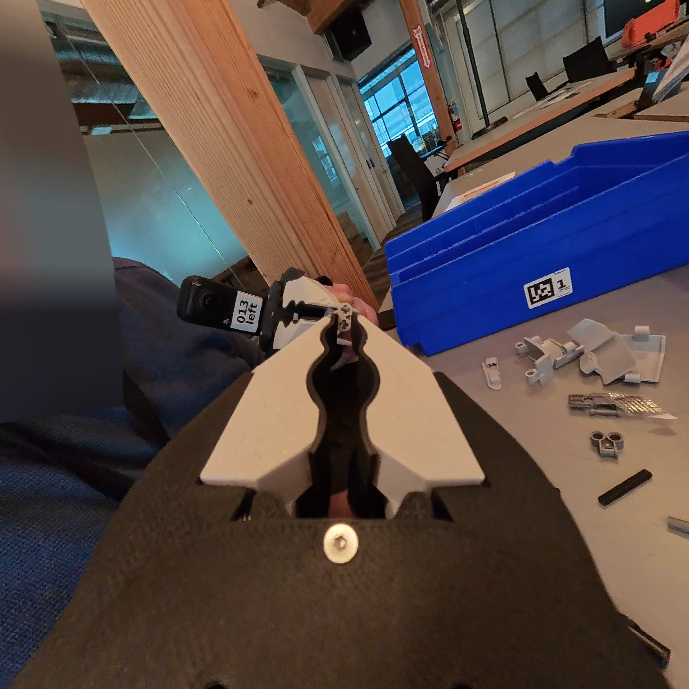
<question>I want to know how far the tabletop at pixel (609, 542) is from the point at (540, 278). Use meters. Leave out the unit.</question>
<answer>0.218</answer>
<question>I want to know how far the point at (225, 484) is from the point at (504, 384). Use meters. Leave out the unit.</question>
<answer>0.258</answer>
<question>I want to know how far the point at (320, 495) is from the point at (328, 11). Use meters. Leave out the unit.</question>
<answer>5.702</answer>
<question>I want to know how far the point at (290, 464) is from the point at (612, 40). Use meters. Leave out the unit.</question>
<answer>7.269</answer>
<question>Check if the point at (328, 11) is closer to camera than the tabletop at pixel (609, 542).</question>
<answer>Nope</answer>
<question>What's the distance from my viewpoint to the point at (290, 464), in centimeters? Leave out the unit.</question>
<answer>6.6</answer>
